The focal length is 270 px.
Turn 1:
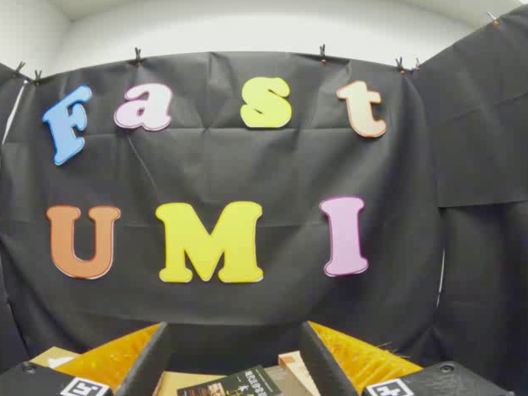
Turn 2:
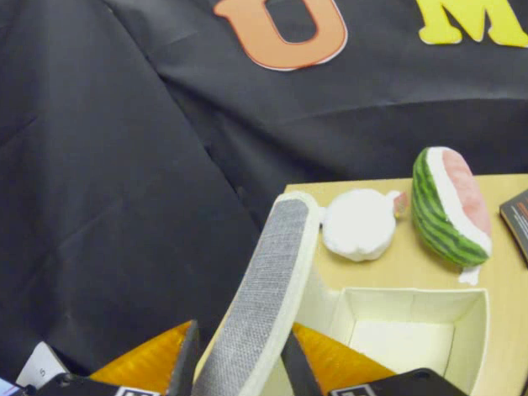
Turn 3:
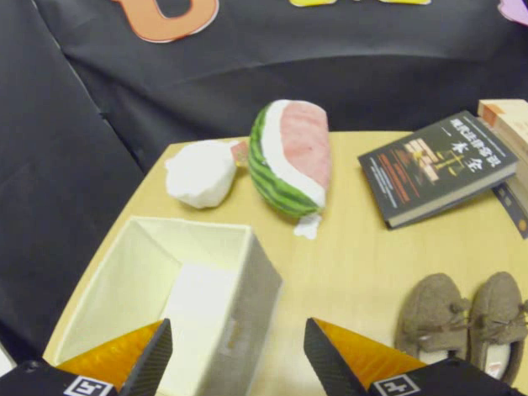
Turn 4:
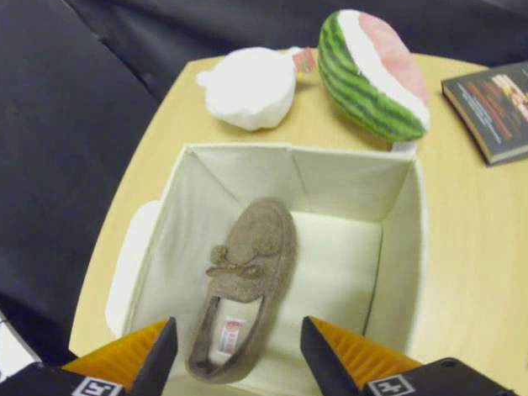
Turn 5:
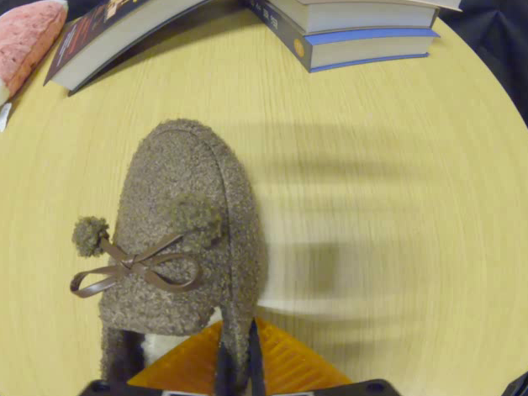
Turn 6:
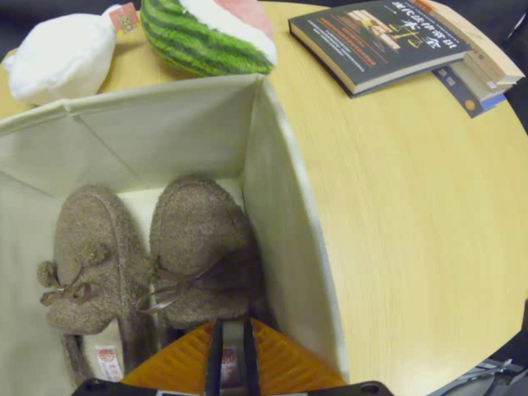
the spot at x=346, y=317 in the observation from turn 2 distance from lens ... 35.7 cm
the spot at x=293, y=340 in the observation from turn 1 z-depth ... 82.5 cm
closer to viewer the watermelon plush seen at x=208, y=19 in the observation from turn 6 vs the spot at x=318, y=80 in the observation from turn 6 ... the watermelon plush seen at x=208, y=19 in the observation from turn 6
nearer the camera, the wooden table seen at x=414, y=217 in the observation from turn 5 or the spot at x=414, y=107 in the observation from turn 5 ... the wooden table seen at x=414, y=217 in the observation from turn 5
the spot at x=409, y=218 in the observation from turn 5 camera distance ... 18.2 cm
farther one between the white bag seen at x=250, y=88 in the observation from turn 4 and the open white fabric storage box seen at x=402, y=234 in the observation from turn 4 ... the white bag
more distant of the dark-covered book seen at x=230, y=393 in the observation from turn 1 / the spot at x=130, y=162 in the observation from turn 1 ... the spot at x=130, y=162 in the observation from turn 1
